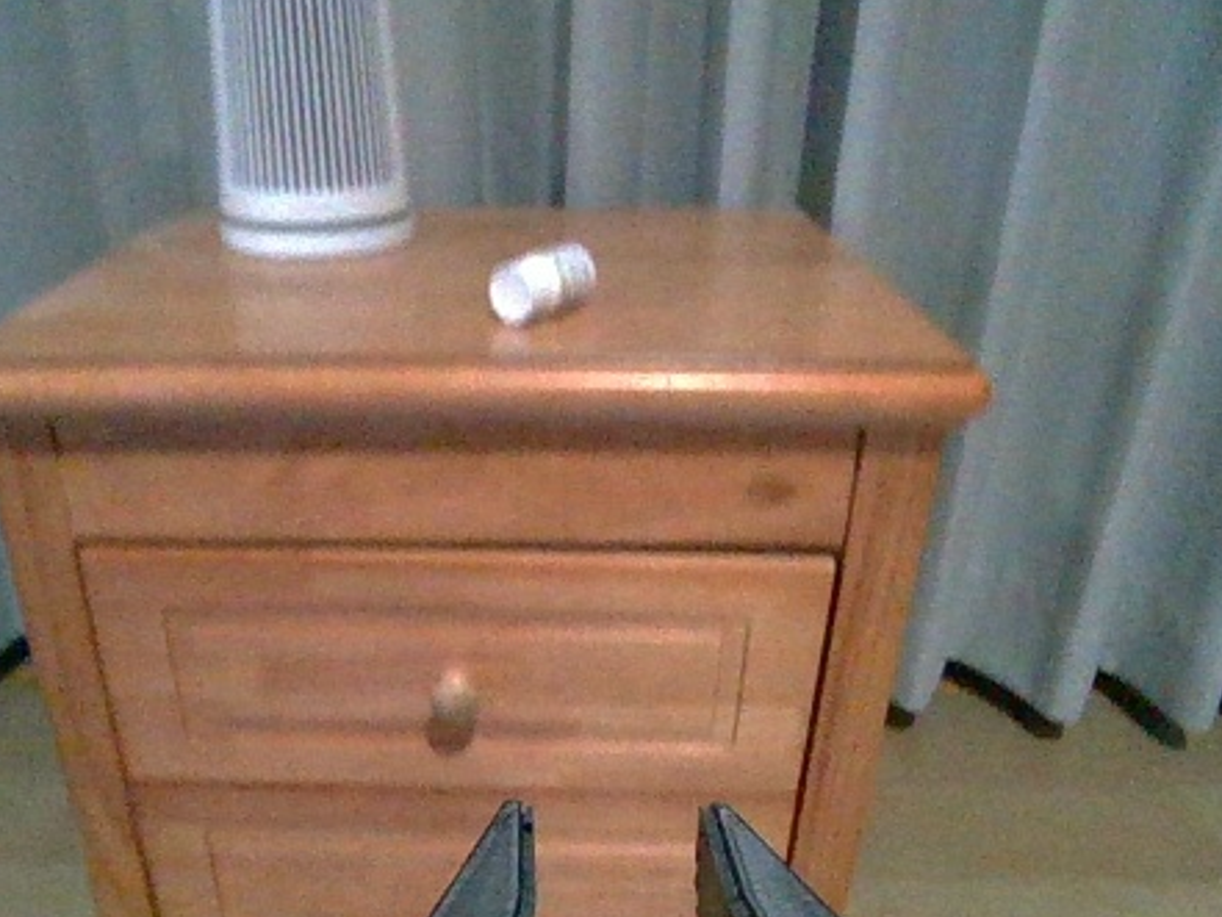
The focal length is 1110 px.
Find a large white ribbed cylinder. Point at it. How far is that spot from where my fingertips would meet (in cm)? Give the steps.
Where the fingertips would meet: at (608, 845), depth ~ 10.0 cm
Large white ribbed cylinder: at (306, 90), depth ~ 65.6 cm
Ahead = object depth - fingertip depth = 65.6 - 10.0 = 55.6 cm
Right of the fingertips ~ -13.7 cm
Down from the fingertips ~ -32.6 cm
Distance = sqrt(ahead**2 + right**2 + down**2) = sqrt(55.6**2 + (-13.7)**2 + (-32.6)**2) = 65.9 cm
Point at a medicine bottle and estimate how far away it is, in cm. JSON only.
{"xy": [544, 283], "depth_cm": 54.3}
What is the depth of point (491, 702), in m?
0.594
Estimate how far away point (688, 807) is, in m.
0.628
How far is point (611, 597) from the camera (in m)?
0.561
